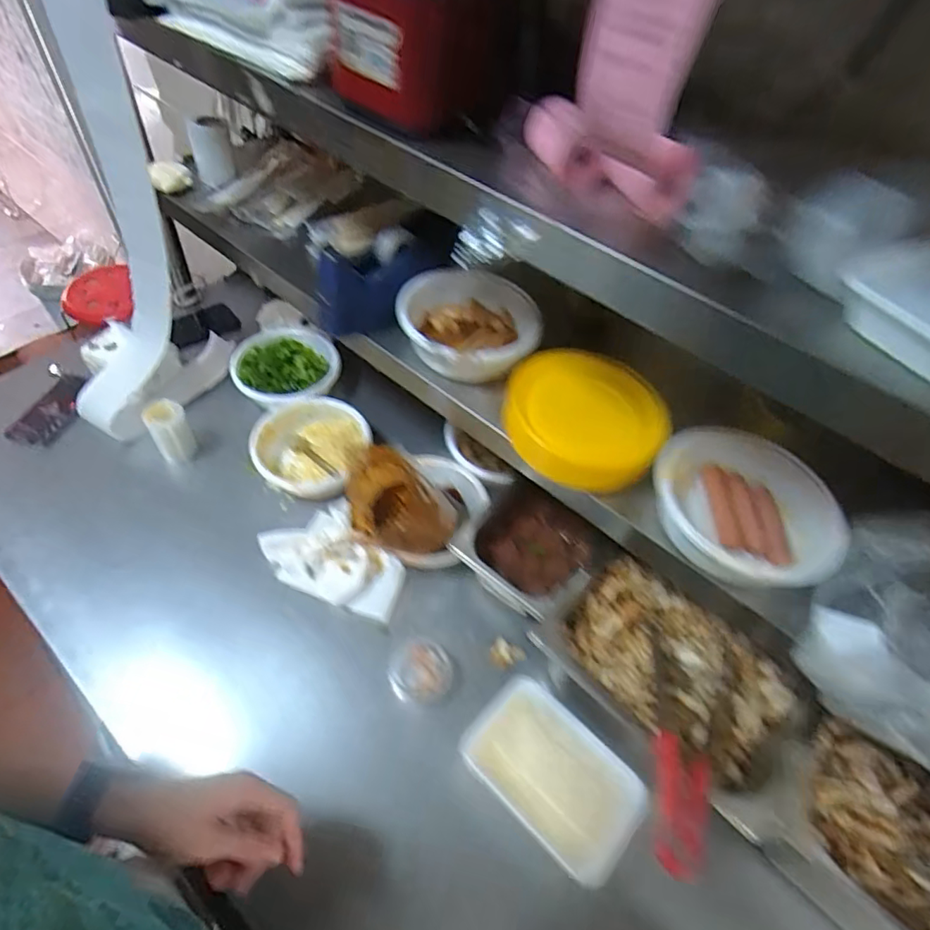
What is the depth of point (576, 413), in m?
0.57
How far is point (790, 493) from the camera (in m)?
0.50
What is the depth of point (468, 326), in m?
0.65
